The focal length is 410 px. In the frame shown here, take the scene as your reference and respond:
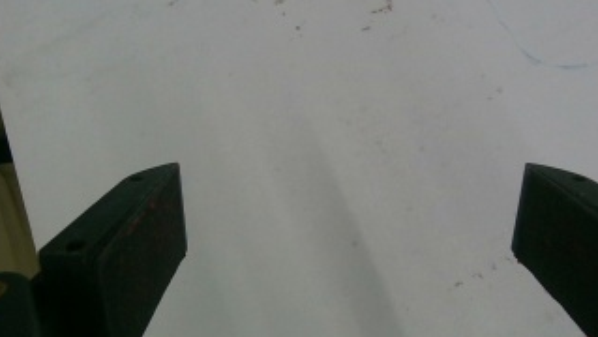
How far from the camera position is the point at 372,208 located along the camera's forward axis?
8.69 inches

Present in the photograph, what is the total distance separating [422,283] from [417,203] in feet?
0.14

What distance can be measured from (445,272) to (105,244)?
18.5cm

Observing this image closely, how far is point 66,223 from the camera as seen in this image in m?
0.23

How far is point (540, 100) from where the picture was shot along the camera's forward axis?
22.6 centimetres

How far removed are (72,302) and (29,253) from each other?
319 mm

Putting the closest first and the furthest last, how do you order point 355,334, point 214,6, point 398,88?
1. point 355,334
2. point 398,88
3. point 214,6

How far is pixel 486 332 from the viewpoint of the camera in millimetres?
202

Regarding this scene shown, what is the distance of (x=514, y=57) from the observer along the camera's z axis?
0.23 metres

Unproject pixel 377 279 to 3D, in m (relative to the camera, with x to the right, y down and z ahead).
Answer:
(0.041, 0.058, 0.213)

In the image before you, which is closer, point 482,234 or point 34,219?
point 482,234

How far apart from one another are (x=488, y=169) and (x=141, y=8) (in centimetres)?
23.2

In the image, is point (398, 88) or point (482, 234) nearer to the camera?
point (482, 234)

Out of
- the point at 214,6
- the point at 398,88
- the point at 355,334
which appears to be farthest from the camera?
the point at 214,6

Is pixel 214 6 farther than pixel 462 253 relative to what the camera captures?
Yes

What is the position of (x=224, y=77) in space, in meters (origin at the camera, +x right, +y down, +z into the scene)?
(-0.045, -0.055, 0.245)

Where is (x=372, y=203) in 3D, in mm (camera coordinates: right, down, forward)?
(40, 19, 222)

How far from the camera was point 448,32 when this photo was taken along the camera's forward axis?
0.24 meters

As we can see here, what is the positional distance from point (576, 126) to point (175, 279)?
236 millimetres

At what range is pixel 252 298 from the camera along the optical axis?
21.6 centimetres

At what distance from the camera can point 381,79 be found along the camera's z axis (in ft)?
0.78

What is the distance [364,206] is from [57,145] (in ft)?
0.60

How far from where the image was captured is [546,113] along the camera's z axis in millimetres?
224
